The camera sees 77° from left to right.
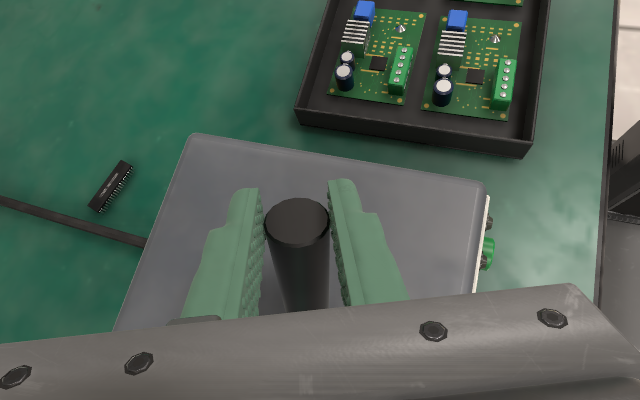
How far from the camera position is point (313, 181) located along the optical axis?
0.824 ft

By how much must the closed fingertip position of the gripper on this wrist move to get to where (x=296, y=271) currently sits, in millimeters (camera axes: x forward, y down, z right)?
(-4, 26, 1)

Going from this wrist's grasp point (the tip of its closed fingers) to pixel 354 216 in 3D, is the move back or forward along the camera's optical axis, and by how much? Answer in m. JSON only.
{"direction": "back", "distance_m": 0.033}

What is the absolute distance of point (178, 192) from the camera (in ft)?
0.87

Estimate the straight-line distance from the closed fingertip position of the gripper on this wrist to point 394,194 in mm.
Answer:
93

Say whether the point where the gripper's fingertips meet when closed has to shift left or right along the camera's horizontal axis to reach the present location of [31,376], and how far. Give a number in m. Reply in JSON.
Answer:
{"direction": "left", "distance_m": 0.039}

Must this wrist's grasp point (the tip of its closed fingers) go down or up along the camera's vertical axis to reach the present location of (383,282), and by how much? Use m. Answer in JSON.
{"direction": "down", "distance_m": 0.018}

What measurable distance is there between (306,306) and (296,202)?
0.162ft

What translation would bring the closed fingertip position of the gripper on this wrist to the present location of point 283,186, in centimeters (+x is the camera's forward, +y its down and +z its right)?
(9.0, -1.1, -1.3)

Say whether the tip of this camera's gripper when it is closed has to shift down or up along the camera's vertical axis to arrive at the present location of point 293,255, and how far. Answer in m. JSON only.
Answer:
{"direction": "down", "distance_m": 0.019}

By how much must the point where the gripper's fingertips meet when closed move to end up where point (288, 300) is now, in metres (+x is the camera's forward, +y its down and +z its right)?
(0.016, 0.042, -0.004)

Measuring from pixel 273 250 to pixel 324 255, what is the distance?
0.067 ft

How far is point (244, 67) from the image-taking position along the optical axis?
403mm

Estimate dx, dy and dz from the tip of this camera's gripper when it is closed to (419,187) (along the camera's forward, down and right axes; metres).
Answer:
(0.075, -0.010, 0.068)

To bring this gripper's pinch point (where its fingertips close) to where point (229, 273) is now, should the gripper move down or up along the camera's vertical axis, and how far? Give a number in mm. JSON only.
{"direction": "down", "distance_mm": 18}

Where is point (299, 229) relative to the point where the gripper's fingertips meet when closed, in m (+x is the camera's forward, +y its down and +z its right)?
(-0.011, 0.009, 0.002)

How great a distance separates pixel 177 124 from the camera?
0.39 metres

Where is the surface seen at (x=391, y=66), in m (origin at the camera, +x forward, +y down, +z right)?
(0.365, -0.120, 0.064)

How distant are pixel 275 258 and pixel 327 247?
21 mm

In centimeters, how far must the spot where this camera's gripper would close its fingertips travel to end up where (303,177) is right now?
9.1
